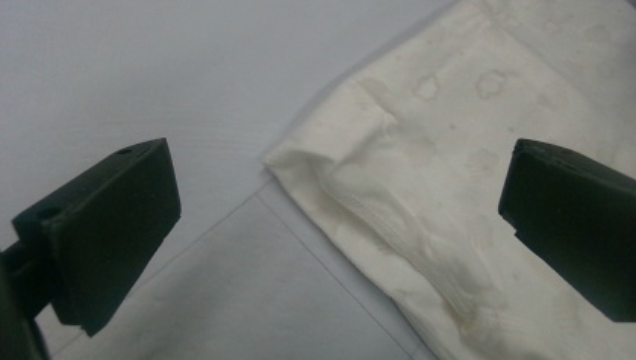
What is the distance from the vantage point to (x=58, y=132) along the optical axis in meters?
0.14

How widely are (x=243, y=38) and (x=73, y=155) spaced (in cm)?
9.8

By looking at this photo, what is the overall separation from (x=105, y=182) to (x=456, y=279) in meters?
0.14

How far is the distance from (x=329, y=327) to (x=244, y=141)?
89 millimetres

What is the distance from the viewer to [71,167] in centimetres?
13.3

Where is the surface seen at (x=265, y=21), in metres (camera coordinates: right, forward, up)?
(-0.029, 0.180, 0.087)

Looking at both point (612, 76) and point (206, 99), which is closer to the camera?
point (206, 99)

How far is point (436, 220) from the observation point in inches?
6.04

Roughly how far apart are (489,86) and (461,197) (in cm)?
7.1

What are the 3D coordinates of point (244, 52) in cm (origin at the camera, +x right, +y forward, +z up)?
(-3.8, 17.1, 6.7)

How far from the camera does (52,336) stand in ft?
0.36

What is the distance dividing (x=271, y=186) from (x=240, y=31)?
0.09 m

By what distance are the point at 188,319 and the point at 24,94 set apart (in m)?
0.12

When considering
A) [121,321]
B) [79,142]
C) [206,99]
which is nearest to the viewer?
[121,321]

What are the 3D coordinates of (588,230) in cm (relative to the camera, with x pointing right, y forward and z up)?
(5.4, 6.6, -1.0)

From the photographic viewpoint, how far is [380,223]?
147 millimetres

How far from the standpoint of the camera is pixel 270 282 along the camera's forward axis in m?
0.13

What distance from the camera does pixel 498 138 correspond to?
175 millimetres

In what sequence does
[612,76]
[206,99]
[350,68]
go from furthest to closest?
[612,76], [350,68], [206,99]

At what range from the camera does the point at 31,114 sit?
138 millimetres

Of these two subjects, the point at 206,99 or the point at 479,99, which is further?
the point at 479,99

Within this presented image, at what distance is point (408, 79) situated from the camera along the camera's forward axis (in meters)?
0.18
